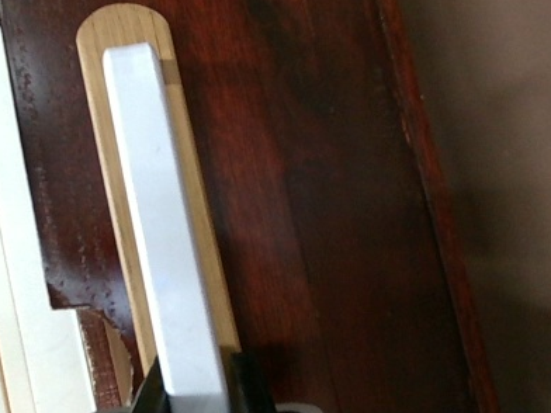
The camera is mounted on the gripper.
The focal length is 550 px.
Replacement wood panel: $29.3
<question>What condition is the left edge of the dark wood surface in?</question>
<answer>Worn and chipped</answer>
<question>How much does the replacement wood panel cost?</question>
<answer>$29.3</answer>
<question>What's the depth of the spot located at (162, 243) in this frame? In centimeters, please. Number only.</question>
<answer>14.1</answer>
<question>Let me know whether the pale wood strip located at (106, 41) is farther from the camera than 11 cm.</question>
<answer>Yes.</answer>
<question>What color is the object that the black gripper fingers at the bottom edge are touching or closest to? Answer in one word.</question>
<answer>White</answer>
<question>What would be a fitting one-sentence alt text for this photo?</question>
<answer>A long white bar lies along a pale wooden strip with a rounded end, over a dark reddish-brown wood surface.</answer>
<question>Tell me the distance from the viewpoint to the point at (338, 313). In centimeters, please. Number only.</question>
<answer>29.7</answer>
